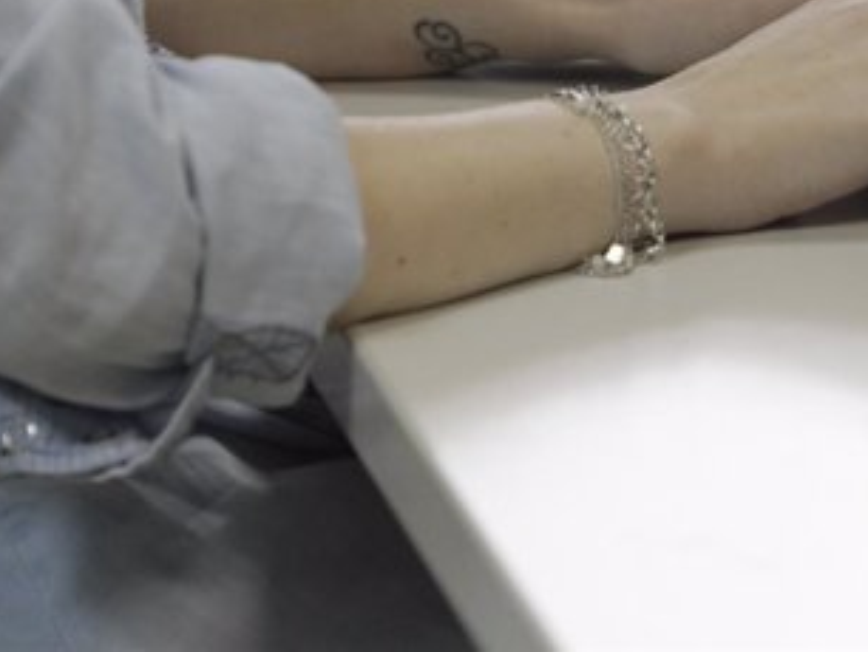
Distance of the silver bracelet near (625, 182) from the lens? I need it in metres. Roughly 1.264 metres.
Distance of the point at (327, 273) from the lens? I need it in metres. Roughly 1.190 metres.
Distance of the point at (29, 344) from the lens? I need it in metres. Roughly 1.170 metres.
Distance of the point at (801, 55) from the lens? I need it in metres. Roughly 1.308 metres.
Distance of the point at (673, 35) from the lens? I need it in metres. Roughly 1.417 metres.
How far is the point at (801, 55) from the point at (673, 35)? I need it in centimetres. Roughly 11.6 centimetres.
